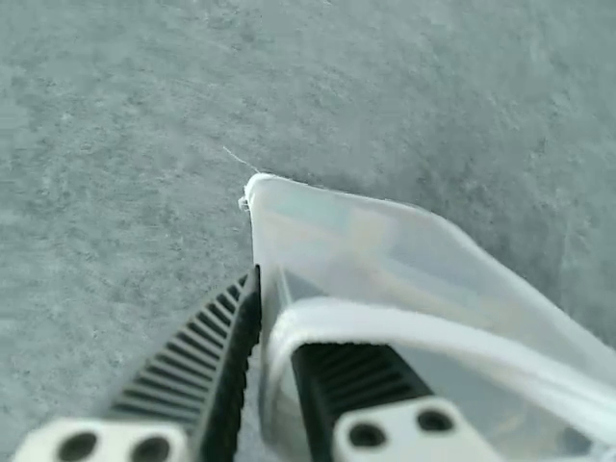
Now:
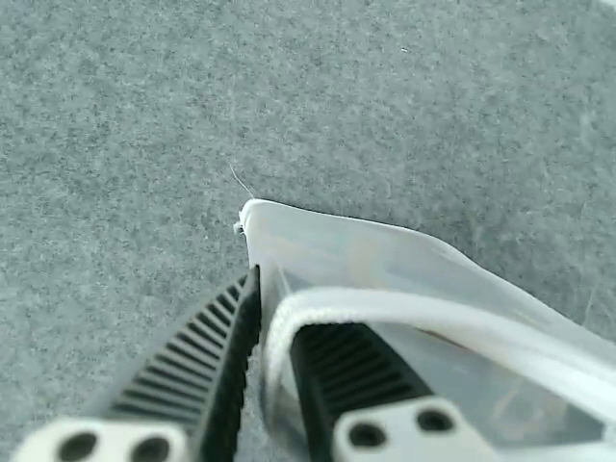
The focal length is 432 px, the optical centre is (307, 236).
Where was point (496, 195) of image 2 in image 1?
[458, 151]
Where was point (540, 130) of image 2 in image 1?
[495, 77]
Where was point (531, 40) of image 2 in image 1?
out of view
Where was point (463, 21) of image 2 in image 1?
out of view
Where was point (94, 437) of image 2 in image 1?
on the gripper
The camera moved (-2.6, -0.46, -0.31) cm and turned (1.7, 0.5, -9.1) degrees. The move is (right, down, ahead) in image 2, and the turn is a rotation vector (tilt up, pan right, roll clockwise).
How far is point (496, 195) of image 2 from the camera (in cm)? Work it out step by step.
Same point in image 1: (458, 151)
Lens distortion: small
Corrected for the turn = (458, 151) rotated by (-1.7, -0.5, 9.1) degrees = (464, 189)
Disparity in x = 464 - 496 = -32 px
Pixels from centre = 464 - 307 = 157 px
Depth = (focal length · move right - pixels from centre · move ahead) / disparity = (432 · (-2.6) - 157 · (-0.31)) / (-32) = (-1123.2 - (-48.67)) / (-32) = -1074.53 / (-32) = 33.6 cm
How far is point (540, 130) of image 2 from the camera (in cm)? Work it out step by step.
Same point in image 1: (495, 77)
Lens distortion: small
Corrected for the turn = (495, 77) rotated by (-1.7, -0.5, 9.1) degrees = (510, 123)
Disparity in x = 510 - 540 = -30 px
Pixels from centre = 510 - 307 = 203 px
Depth = (focal length · move right - pixels from centre · move ahead) / disparity = (432 · (-2.6) - 203 · (-0.31)) / (-30) = (-1123.2 - (-62.93)) / (-30) = -1060.27 / (-30) = 35.3 cm
